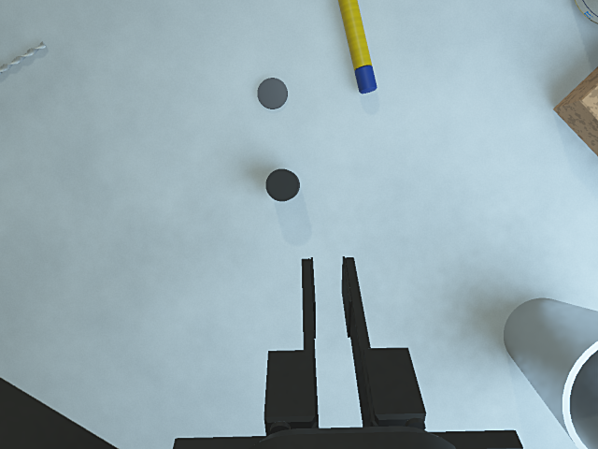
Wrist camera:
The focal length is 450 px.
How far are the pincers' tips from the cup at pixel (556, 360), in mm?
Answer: 120 mm
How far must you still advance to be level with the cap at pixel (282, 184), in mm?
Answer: 87 mm
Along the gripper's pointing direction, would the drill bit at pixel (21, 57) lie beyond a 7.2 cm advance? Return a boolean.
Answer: True
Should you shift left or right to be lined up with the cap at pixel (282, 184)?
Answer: Left
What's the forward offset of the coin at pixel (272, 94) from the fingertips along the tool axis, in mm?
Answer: 131 mm
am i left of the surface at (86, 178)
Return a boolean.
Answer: False
